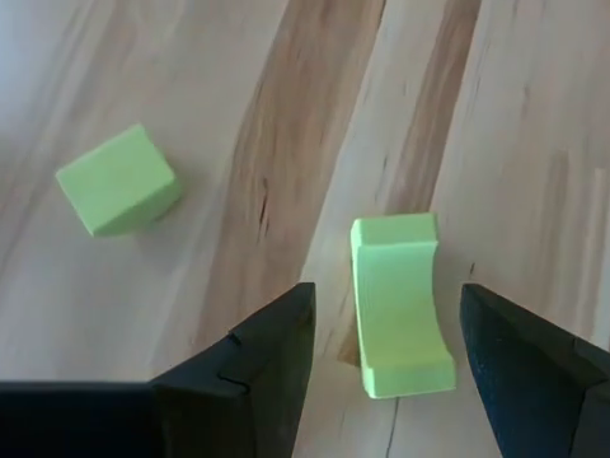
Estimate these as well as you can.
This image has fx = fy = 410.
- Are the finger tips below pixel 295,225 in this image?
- yes
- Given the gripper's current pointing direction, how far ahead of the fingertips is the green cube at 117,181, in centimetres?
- 5.3 cm
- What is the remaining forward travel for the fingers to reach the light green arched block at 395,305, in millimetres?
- 31 mm
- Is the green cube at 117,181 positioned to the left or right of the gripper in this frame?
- left
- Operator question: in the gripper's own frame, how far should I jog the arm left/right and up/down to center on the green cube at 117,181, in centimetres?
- left by 10.0 cm, up by 2.1 cm
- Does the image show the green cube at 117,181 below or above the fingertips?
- above
